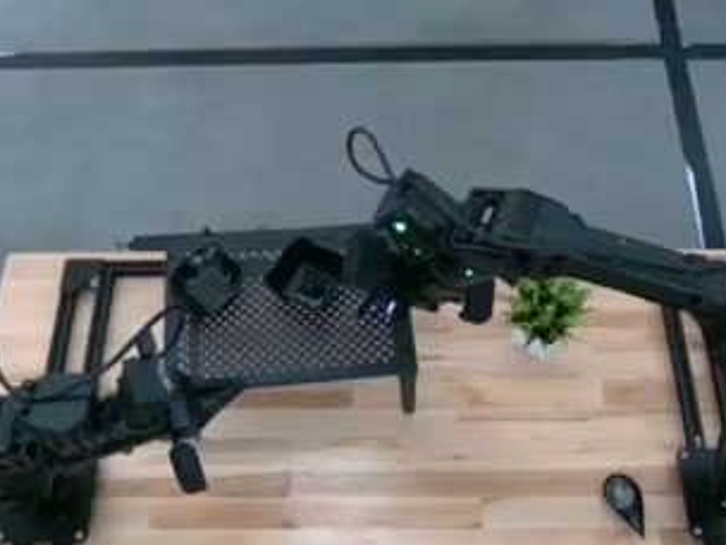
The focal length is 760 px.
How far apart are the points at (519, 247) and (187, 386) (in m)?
0.379
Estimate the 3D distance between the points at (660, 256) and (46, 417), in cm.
57.9
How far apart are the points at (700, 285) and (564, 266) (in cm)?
11.9
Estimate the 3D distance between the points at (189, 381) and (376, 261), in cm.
23.9
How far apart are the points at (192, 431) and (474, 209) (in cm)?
37.5
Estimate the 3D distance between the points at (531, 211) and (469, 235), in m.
0.062
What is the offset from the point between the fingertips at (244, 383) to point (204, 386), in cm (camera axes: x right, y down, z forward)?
-4.1, 0.2, -2.1
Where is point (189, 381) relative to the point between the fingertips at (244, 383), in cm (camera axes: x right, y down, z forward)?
-5.5, -0.3, -2.8
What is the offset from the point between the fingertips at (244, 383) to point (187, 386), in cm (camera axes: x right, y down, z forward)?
-5.6, 0.2, -3.4
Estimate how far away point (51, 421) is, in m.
0.704
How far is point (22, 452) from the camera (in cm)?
74.8
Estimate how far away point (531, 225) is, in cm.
69.2
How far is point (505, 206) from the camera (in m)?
0.707
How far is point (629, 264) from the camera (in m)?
0.679
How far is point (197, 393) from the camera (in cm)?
84.1
